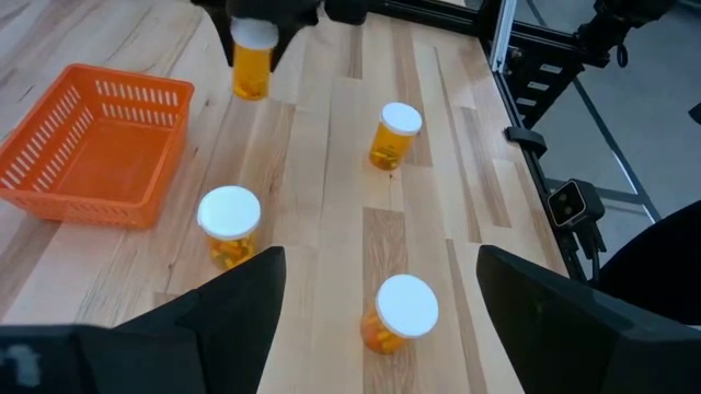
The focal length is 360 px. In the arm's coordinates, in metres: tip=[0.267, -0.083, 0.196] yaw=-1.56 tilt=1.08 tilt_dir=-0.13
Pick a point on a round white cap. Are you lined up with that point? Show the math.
Round white cap: at (400, 116)
Going straight down, the gripper lands: below the image
Error right in the image ≈ 0.070 m
Error up in the image ≈ 0.256 m
Image right, in the arm's axes = (cos(yaw), sin(yaw)) = (cos(-1.56), sin(-1.56)) = (0.011, -1.000)
Image up, in the arm's axes = (-sin(yaw), cos(yaw)) = (1.000, 0.011)
Move = error right × image right + error up × image up = 0.070 × (0.011, -1.000) + 0.256 × (1.000, 0.011) = (0.257, -0.067) m
Goal = tip + move = (0.267, -0.083) + (0.257, -0.067) = (0.524, -0.150) m
Length of the move = √(0.257² + (-0.067)²) = 0.266 m
Lined up (within 0.02 m)? 0.266 ≥ 0.02, so no
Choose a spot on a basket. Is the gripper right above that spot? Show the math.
Basket: at (91, 151)
Going straight down, the gripper lands: below the image
Error right in the image ≈ -0.224 m
Error up in the image ≈ 0.199 m
Image right, in the arm's axes = (cos(yaw), sin(yaw)) = (cos(-1.56), sin(-1.56)) = (0.011, -1.000)
Image up, in the arm's axes = (-sin(yaw), cos(yaw)) = (1.000, 0.011)
Move = error right × image right + error up × image up = -0.224 × (0.011, -1.000) + 0.199 × (1.000, 0.011) = (0.197, 0.226) m
Goal = tip + move = (0.267, -0.083) + (0.197, 0.226) = (0.464, 0.143) m
Length of the move = √(0.197² + 0.226²) = 0.300 m
Lined up (within 0.02 m)? 0.300 ≥ 0.02, so no
